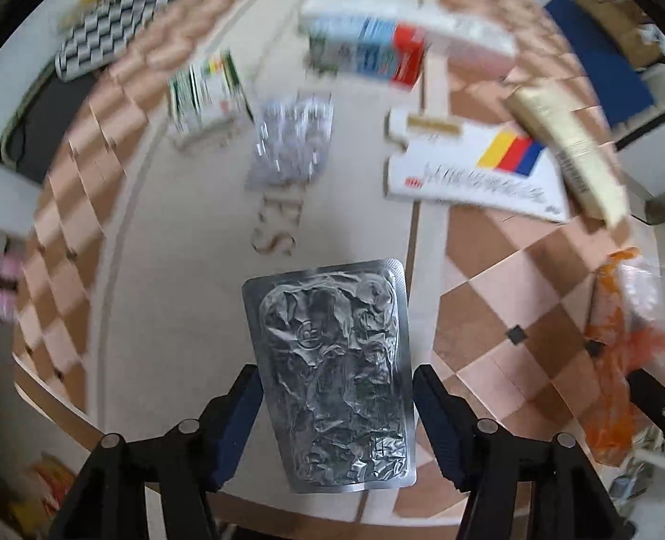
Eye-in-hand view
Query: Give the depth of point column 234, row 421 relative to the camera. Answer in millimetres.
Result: 84
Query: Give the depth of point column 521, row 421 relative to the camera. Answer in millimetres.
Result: 160
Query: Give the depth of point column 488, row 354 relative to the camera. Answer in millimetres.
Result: 175
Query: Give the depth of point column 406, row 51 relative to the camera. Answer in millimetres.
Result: 193
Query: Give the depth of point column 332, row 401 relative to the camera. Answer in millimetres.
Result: 114
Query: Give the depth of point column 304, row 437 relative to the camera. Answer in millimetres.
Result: 113
